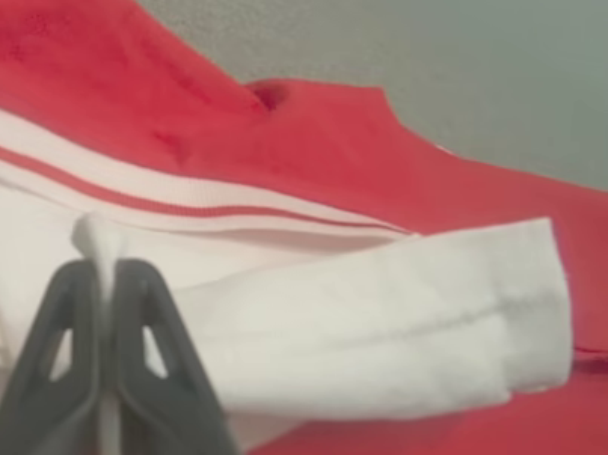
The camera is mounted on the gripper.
Q: Roughly how far is the spot at column 593, row 268 from the spot at column 246, row 235 in the actual scene (mm)? Answer in JSON.
A: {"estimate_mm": 181}
Q: Roughly how far is the spot at column 14, row 190 from the spot at column 41, row 253 in the actual scene (mm)? Answer in JSON.
A: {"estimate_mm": 14}
Q: Roughly how far is the spot at column 177, row 154 from the spot at column 245, row 192 in the actual scene (mm)? Answer in JSON.
A: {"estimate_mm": 19}
Q: Find the depth of the spot at column 593, row 268. Answer in mm. Answer in JSON.
A: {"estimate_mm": 309}
